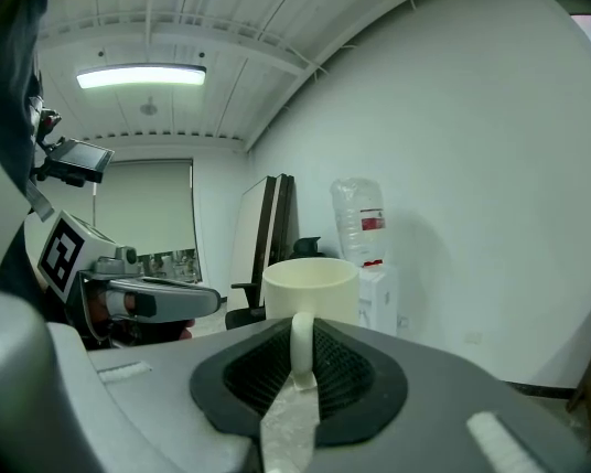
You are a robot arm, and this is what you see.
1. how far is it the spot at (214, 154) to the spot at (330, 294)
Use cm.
Around 311.1cm
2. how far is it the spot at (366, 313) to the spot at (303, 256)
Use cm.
Around 81.9cm
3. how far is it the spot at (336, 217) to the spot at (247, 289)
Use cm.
Around 97.2cm
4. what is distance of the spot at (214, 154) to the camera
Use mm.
Around 2514mm
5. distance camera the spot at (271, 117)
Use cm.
Around 195.3cm
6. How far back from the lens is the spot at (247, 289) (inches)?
Around 53.8in
